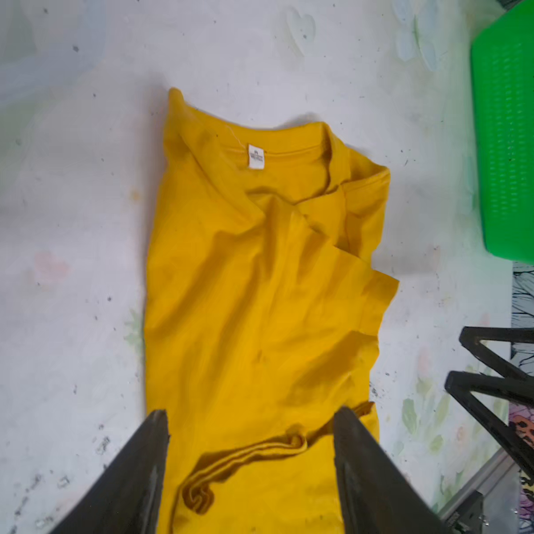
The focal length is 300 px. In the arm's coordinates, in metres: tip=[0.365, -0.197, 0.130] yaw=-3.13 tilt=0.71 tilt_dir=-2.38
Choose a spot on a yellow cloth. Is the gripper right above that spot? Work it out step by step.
Yellow cloth: at (269, 297)
Where the gripper would land: (152, 343)
Error right in the image: about 0.085 m
Error up in the image: about 0.022 m
Image right, in the arm's axes = (cos(yaw), sin(yaw)) = (cos(-3.13), sin(-3.13)) = (-1.000, -0.012)
Image up, in the arm's axes = (-sin(yaw), cos(yaw)) = (0.012, -1.000)
Move = error right * image right + error up * image up = 0.085 * (-1.000, -0.012) + 0.022 * (0.012, -1.000) = (-0.085, -0.023) m
Goal = tip + move = (0.365, -0.197) + (-0.085, -0.023) = (0.280, -0.220) m
Distance to move = sqrt((-0.085)^2 + (-0.023)^2) = 0.088 m
Lined up (within 0.02 m)? 0.088 >= 0.02, so no
